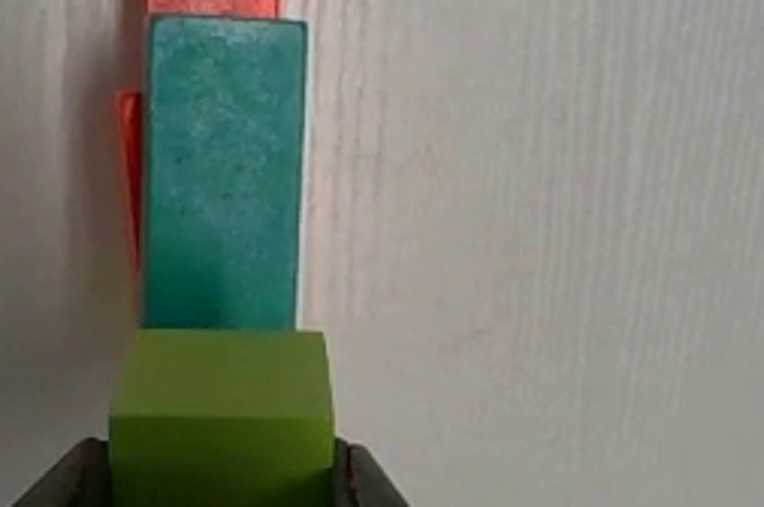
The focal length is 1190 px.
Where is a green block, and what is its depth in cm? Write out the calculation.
Position in the image: (224, 411)
Opposite edges: (113, 466), (330, 466)
Span in the image = 330 − 113 = 217 px
Actual span ≈ 2.5 cm
Distance = focal length × actual span ÷ span in the image = 1190 × 2.5 ÷ 217 = 13.7 cm
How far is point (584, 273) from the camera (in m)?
0.271
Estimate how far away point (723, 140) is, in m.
0.269
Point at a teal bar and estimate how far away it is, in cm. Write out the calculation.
Position in the image: (224, 76)
Opposite edges: (145, 170), (299, 176)
Span in the image = √((299 − 145)² + (176 − 170)²) = 154 px
Actual span ≈ 2.5 cm
Distance = focal length × actual span ÷ span in the image = 1190 × 2.5 ÷ 154 = 19.3 cm
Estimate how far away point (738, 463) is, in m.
0.290
